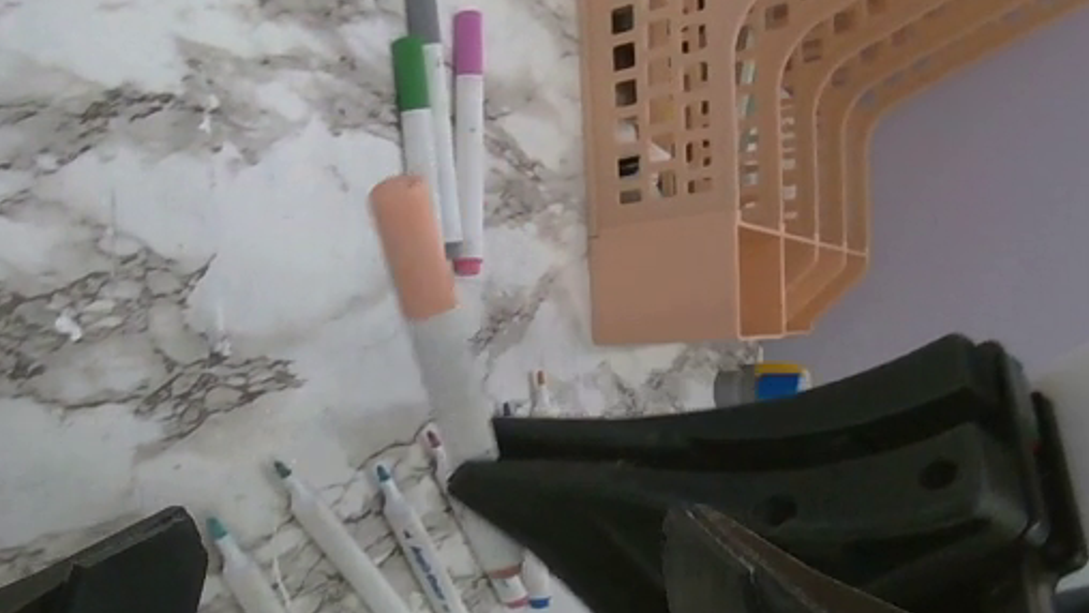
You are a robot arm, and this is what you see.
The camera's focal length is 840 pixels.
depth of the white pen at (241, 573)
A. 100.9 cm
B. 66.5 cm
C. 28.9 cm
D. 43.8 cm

C.

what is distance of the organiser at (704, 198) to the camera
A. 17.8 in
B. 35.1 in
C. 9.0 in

A.

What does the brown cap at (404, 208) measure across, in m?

0.012 m

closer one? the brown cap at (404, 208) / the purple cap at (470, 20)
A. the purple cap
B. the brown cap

B.

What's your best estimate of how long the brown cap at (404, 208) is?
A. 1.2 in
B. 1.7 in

A.

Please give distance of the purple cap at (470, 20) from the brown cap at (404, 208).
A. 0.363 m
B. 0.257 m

B.

